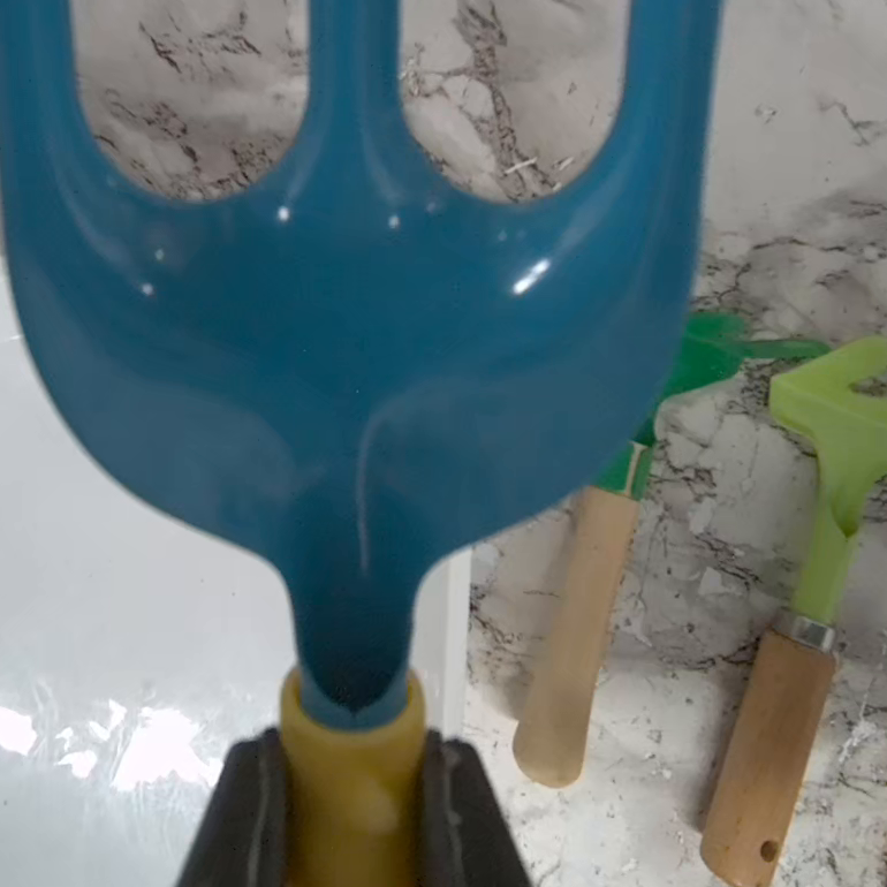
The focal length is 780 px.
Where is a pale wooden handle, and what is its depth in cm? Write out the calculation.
Position in the image: (604, 517)
Endpoints: (541, 783), (606, 491)
Size in the image = √((606 - 541)² + (783 - 491)²) = 299 px
Actual size ≈ 9.1 cm
Distance = focal length · actual size / size in the image = 780 · 9.1 / 299 = 23.7 cm
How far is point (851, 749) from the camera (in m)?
0.293
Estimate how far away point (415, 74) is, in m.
0.248
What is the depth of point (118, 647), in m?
0.244
